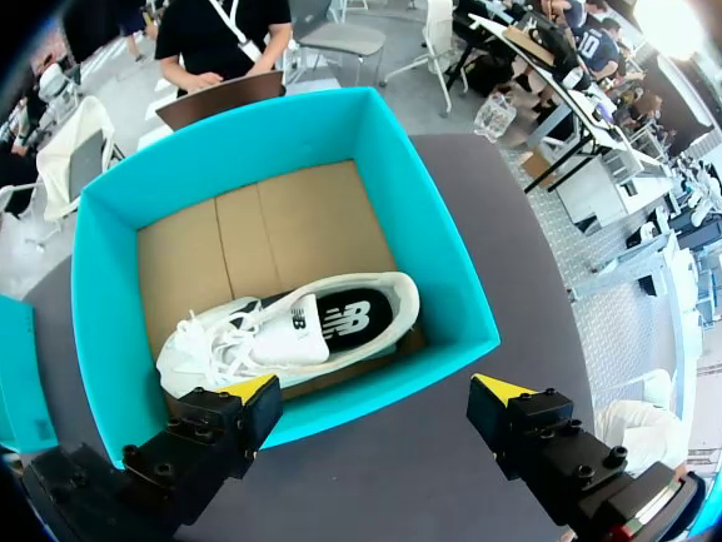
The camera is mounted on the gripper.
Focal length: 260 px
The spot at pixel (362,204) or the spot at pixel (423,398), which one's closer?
the spot at pixel (423,398)
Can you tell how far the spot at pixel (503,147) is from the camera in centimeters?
160.6 cm
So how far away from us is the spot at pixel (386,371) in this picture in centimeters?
26.3 cm
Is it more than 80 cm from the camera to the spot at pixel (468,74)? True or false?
true
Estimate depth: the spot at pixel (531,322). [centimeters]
35.5 cm
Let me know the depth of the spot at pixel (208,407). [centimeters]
6.5 cm
